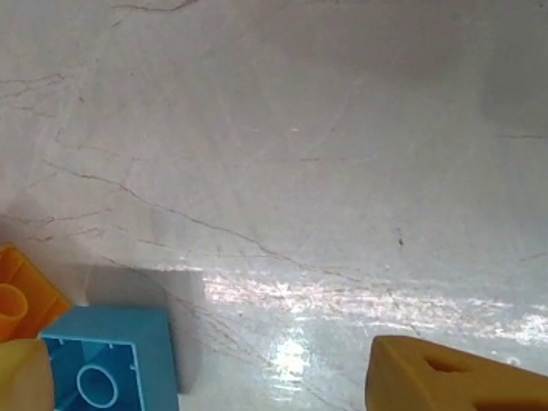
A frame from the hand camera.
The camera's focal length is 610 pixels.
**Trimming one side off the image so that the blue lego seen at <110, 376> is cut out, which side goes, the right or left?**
left

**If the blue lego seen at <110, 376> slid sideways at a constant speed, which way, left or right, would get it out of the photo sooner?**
left

